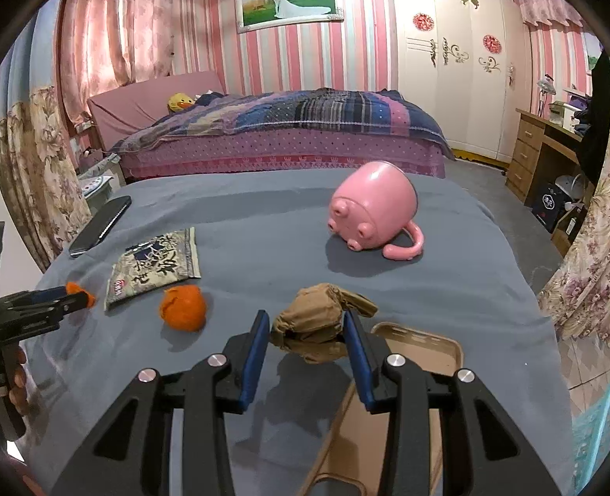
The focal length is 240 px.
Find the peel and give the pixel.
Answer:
(183, 308)

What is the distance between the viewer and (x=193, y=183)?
0.383 meters

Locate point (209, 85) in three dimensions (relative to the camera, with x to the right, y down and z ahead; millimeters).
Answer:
(-1210, -2074, 2366)

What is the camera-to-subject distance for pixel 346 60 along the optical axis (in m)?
2.177

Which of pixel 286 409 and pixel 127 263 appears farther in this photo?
pixel 127 263

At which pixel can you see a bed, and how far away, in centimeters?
(285, 129), 102.9 centimeters

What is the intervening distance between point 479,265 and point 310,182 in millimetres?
242

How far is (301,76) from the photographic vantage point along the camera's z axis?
7.941 feet

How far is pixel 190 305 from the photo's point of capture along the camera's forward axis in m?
0.171

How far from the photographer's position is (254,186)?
0.327 meters

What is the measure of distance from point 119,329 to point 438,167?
3.802ft

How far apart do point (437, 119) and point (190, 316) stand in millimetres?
2582

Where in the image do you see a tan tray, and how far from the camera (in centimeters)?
(418, 348), 14.9 centimeters

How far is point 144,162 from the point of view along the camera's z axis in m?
1.283

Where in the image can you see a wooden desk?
[539,152]

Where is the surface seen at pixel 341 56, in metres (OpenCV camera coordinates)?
(0.433, -2.271, 2.155)

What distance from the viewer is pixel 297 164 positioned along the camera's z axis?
3.696 ft

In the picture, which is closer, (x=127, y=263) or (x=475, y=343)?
(x=475, y=343)

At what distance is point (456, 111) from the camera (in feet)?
5.753

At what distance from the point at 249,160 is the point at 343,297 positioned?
1179mm

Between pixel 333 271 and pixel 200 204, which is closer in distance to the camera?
pixel 333 271

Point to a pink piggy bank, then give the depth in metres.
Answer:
[373,207], 0.205 metres

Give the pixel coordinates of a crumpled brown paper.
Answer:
(318, 324)
